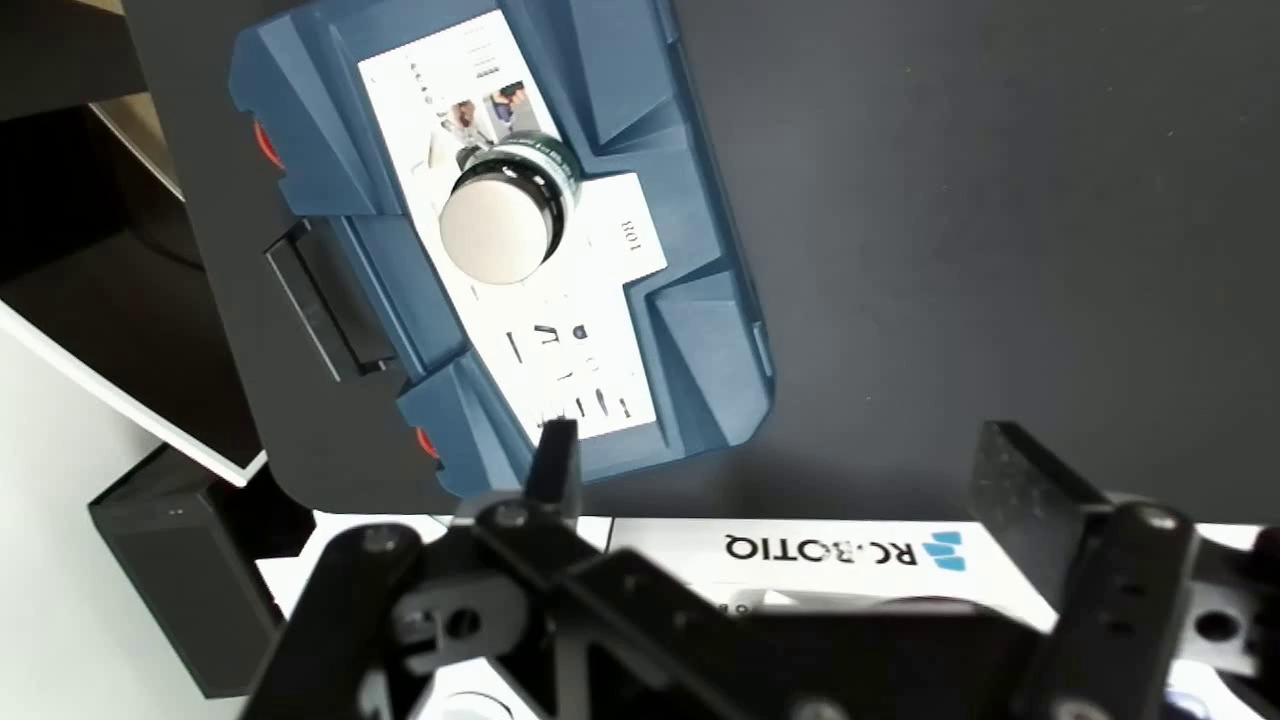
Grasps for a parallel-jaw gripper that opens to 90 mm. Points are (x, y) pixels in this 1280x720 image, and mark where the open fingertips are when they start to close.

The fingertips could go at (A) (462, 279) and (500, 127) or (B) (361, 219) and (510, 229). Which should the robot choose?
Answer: A

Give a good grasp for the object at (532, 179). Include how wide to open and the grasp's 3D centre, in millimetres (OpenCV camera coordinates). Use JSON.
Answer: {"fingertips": [[448, 155], [568, 266]], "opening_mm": 83, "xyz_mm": [-71, -81, 389]}

